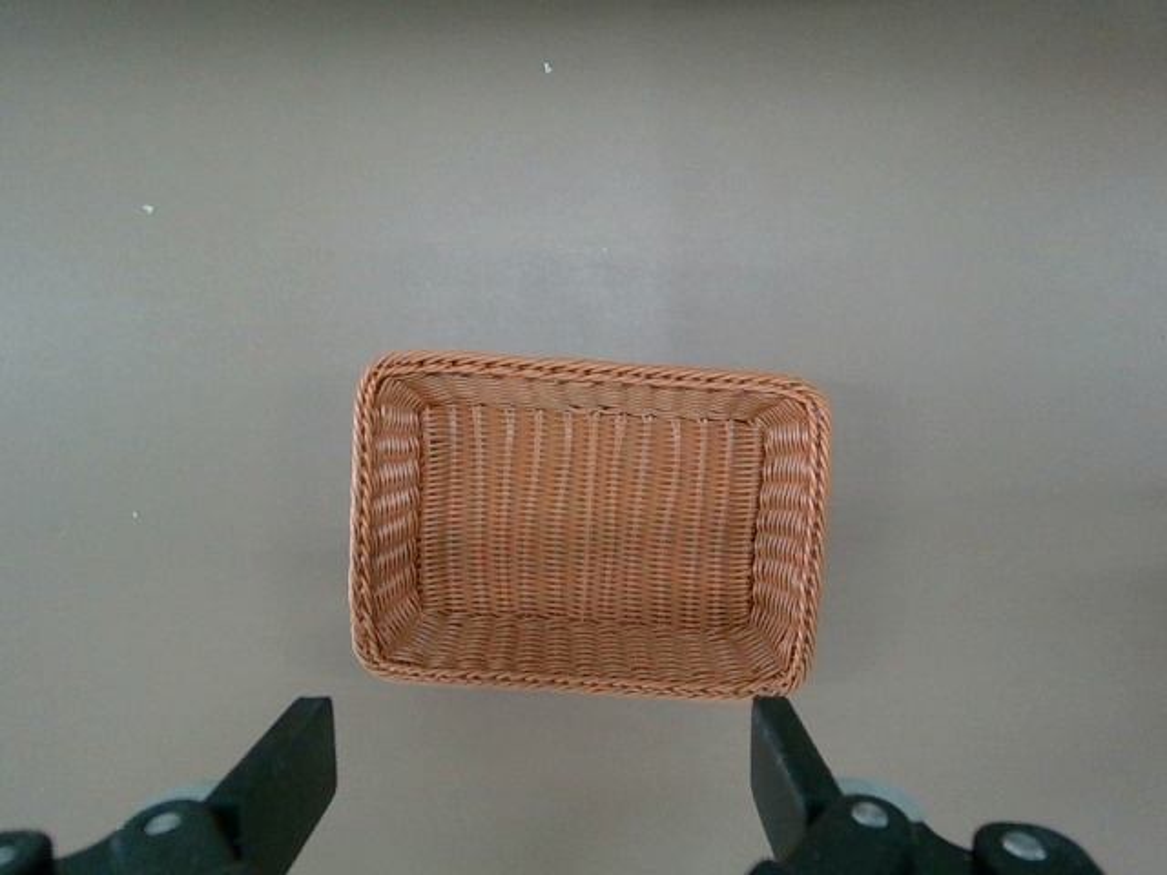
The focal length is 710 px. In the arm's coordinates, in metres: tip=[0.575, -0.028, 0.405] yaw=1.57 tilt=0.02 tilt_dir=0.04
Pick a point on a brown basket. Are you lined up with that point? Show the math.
Brown basket: at (597, 527)
Where the gripper would land: (576, 468)
Gap right in the picture ≈ 0.016 m
Gap up in the picture ≈ -0.048 m
Picture right, in the arm's axes = (cos(yaw), sin(yaw)) = (cos(1.57), sin(1.57)) = (0.001, 1.000)
Picture up, in the arm's axes = (-sin(yaw), cos(yaw)) = (-1.000, 0.001)
Move = gap right × picture right + gap up × picture up = 0.016 × (0.001, 1.000) + (-0.048) × (-1.000, 0.001) = (0.048, 0.016) m
Goal = tip + move = (0.575, -0.028) + (0.048, 0.016) = (0.623, -0.012) m
Distance to move = √(0.048² + 0.016²) = 0.051 m
Lined up (within 0.02 m)? 0.051 ≥ 0.02, so no
